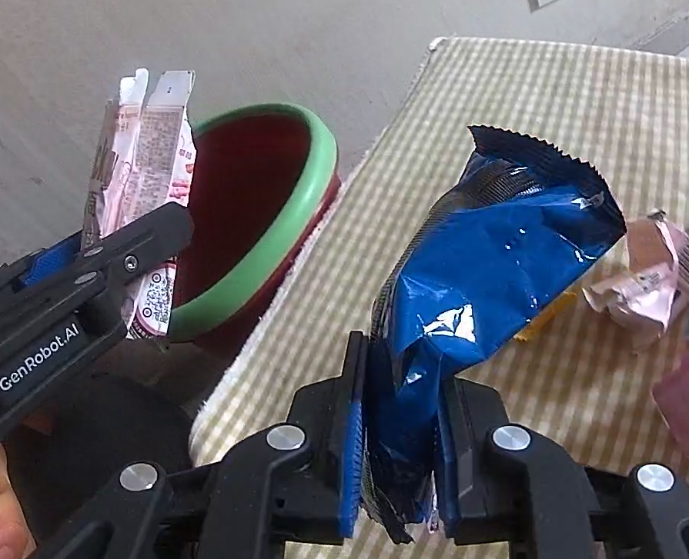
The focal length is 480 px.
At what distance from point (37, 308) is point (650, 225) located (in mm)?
255

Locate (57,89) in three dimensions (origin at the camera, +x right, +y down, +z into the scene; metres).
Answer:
(-0.358, -0.218, 0.467)

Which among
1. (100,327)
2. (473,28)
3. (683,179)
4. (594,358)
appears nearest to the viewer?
(100,327)

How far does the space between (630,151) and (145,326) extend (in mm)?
307

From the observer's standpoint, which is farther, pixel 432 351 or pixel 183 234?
pixel 183 234

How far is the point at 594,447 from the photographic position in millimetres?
198

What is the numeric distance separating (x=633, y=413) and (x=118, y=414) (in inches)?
12.74

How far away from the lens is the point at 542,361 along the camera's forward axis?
0.766 feet

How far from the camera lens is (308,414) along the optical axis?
0.090 meters

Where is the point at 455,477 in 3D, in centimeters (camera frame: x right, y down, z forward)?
(1.7, 3.2, 7.0)

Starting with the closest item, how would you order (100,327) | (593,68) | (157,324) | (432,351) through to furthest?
(432,351), (100,327), (157,324), (593,68)

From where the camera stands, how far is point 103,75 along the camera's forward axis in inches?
19.02

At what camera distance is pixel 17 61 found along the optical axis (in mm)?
418

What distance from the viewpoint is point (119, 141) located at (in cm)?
15.6

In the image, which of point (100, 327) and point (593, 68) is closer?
point (100, 327)

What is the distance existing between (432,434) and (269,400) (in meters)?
0.220

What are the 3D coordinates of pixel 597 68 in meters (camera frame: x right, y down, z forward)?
(0.206, -0.172, 0.320)

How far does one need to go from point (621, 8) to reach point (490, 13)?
1.142ft

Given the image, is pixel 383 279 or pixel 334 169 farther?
pixel 334 169

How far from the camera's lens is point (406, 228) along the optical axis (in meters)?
0.319

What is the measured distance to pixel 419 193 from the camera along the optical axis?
0.332 meters

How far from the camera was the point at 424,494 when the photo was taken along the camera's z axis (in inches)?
3.71

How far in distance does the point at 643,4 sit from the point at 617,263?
860 millimetres
